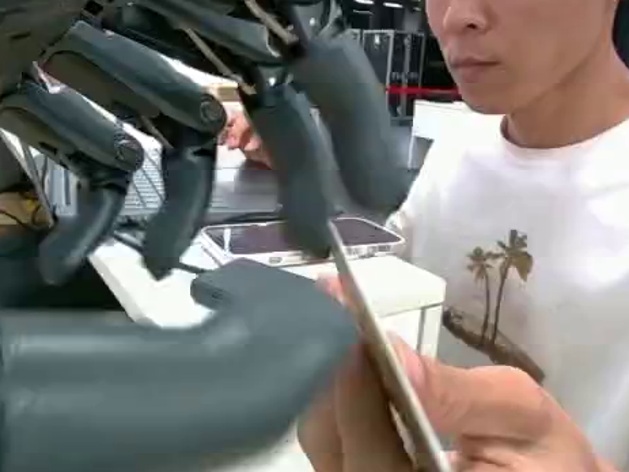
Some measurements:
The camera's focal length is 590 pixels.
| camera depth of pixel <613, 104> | 54 centimeters. |
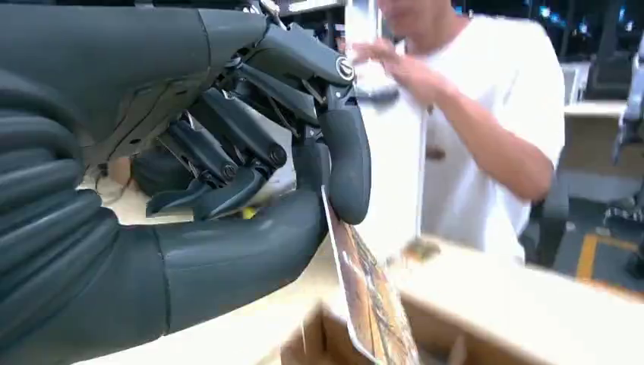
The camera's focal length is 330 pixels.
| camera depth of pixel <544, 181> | 57 centimeters. |
